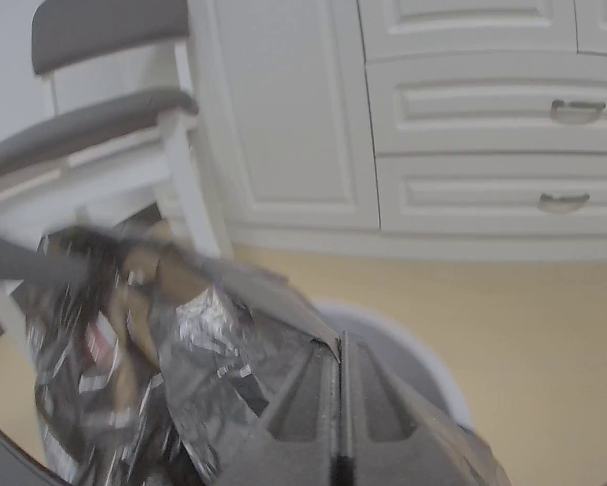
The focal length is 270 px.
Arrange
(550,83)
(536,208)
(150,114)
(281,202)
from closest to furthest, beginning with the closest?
(150,114) < (550,83) < (536,208) < (281,202)

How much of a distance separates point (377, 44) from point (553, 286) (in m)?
0.60

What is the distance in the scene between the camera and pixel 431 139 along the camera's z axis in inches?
17.60

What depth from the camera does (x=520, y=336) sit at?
1.209 feet

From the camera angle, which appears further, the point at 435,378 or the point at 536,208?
the point at 536,208

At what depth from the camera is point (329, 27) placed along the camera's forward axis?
16.04 inches

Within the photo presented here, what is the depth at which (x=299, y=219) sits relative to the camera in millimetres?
692

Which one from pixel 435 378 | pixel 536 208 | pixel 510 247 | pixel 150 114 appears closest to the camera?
pixel 435 378

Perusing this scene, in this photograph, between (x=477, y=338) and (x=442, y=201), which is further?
(x=442, y=201)

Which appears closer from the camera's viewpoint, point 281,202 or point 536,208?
point 536,208

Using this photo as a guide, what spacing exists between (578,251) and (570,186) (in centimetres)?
17.5

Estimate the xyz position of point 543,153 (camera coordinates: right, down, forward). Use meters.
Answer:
(0.443, -0.150, 0.363)

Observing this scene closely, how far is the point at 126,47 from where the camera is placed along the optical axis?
0.44 m

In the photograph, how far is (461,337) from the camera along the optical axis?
41.3 centimetres

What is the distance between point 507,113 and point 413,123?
0.581 feet

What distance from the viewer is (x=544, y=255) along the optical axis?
471 millimetres

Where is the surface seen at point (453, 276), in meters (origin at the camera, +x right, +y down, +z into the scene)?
(0.324, 0.081, 0.538)

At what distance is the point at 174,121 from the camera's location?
25.6 centimetres

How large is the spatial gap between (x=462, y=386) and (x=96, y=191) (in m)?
0.54

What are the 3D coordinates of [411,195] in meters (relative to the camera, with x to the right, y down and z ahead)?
(0.227, -0.095, 0.531)

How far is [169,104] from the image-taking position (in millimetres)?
237

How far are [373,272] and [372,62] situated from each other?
0.45 m

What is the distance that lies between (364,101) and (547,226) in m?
0.47
